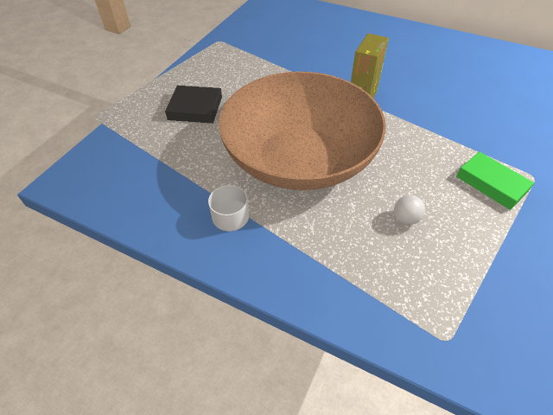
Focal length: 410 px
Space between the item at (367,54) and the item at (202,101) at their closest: 22.4 cm
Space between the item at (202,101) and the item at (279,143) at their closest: 6.0 cm
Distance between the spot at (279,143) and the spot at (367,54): 19.3 cm
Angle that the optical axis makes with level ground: 51 deg
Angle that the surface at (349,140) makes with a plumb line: 54 deg
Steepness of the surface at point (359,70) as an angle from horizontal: 90 deg
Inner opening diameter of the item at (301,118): 23.0 cm
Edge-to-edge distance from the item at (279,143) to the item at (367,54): 3.2 cm
